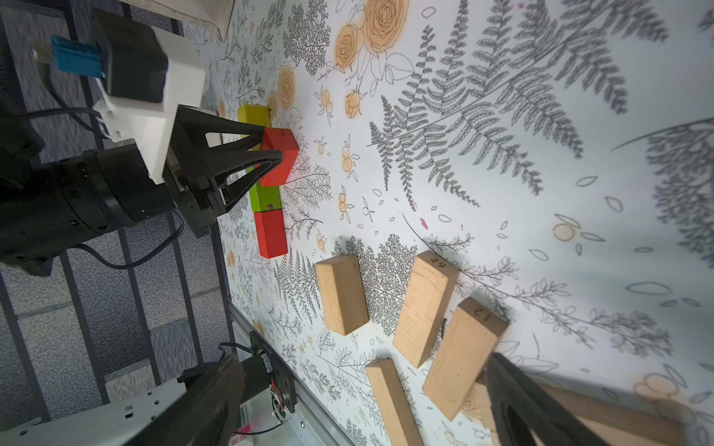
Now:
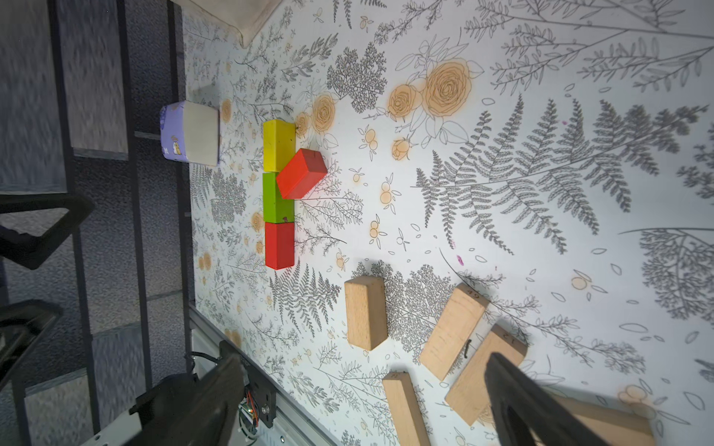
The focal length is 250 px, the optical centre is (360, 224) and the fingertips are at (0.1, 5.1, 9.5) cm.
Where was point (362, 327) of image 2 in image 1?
[334, 311]
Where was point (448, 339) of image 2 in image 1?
[416, 319]
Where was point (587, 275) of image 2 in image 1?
[573, 220]
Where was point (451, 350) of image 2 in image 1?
[420, 331]
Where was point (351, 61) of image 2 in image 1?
[299, 18]
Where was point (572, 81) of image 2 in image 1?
out of view
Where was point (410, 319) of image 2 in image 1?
[386, 298]
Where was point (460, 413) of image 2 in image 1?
[438, 406]
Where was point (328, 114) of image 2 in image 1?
[290, 86]
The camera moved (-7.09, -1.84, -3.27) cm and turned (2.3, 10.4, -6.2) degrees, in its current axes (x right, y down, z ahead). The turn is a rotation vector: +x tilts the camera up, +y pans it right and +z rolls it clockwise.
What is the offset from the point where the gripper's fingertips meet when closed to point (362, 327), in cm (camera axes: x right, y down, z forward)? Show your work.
Match in image 1: (334, 311)
Lens distortion: small
With the camera's turn undone = (334, 311) rotated by (-2.3, -10.4, 6.2) degrees = (276, 320)
Parallax in x = 276 - 362 = -86 px
Pixels from centre = 276 - 360 = -84 px
Depth = (focal length × move right - pixels from centre × move ahead) / parallax = (250 × (-7.09) - (-84) × (-3.27)) / (-86) = (-1772.5 - 274.68) / (-86) = -2047.18 / (-86) = 23.8 cm
Right of the camera ≈ 0.2 cm
Down from the camera ≈ 9.2 cm
From the fingertips = (right, down, depth) - fingertips = (0.2, 9.2, 23.8) - (0.1, 5.1, 9.5) = (0.1, 4.1, 14.3) cm
Between the fingers? no
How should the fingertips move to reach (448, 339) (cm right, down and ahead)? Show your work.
Match in image 1: (416, 319)
Lens distortion: small
With the camera's turn undone = (416, 319) rotated by (-2.3, -10.4, 6.2) degrees = (359, 332)
Parallax in x = 359 - 448 = -89 px
Pixels from centre = 359 - 360 = -1 px
Depth = (focal length × move right - pixels from centre × move ahead) / parallax = (250 × (-7.09) - (-1) × (-3.27)) / (-89) = (-1772.5 - 3.27) / (-89) = -1775.77 / (-89) = 20.0 cm
Right of the camera ≈ 7.0 cm
Down from the camera ≈ 8.5 cm
From the fingertips = (right, down, depth) - fingertips = (7.0, 8.5, 20.0) - (0.1, 5.1, 9.5) = (6.9, 3.4, 10.5) cm
Between the fingers? no
